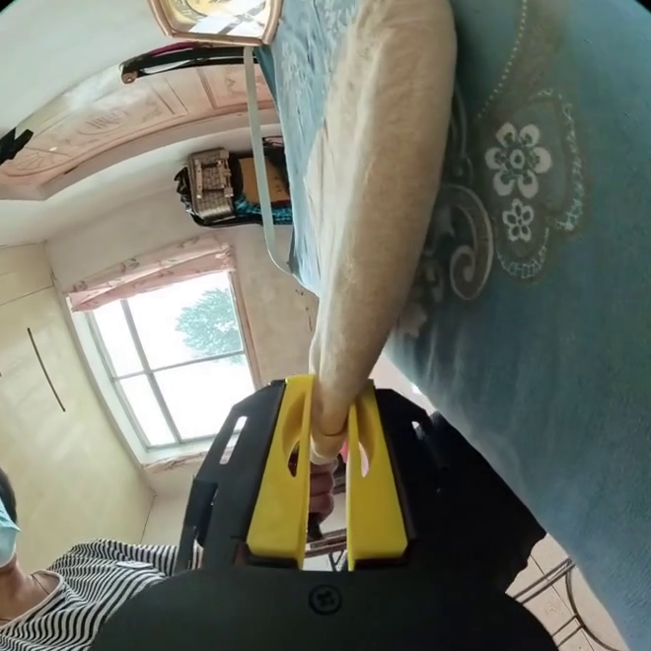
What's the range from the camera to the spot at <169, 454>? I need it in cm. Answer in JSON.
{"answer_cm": 383}
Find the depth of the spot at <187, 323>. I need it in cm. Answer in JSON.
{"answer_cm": 346}
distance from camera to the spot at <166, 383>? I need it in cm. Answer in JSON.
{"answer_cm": 368}
